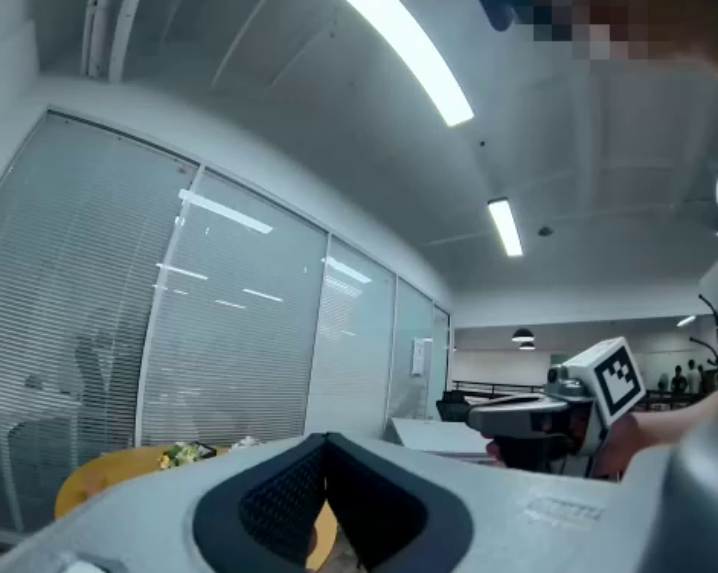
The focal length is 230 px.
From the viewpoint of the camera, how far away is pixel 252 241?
143.7 centimetres

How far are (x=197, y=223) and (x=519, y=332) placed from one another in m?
5.81

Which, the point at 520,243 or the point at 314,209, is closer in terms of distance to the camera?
the point at 314,209

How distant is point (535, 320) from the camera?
337.1 centimetres

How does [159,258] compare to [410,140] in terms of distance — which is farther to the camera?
[410,140]

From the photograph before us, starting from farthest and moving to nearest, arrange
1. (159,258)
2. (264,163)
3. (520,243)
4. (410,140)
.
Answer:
1. (520,243)
2. (410,140)
3. (264,163)
4. (159,258)

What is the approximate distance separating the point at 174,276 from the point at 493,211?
9.087 feet

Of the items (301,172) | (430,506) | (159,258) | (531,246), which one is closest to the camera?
(430,506)

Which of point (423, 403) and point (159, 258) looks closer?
point (159, 258)

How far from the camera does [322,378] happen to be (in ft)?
5.51

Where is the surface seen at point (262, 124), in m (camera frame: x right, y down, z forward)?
(-0.743, -1.374, 1.648)

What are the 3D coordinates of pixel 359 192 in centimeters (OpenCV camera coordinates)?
(1.3, -104.0, 252.3)

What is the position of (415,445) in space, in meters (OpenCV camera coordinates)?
(0.439, 1.130, 1.418)

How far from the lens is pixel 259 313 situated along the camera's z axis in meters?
1.39

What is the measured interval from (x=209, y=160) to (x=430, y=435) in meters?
2.68

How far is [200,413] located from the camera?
0.97 metres

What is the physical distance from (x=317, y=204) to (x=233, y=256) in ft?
3.08

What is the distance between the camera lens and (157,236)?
983 mm

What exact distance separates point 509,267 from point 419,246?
6.119 feet

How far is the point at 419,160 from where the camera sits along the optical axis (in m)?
2.67

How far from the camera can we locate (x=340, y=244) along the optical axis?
212.1 cm

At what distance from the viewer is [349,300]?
208.3 centimetres

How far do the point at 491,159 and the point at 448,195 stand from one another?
0.74 meters
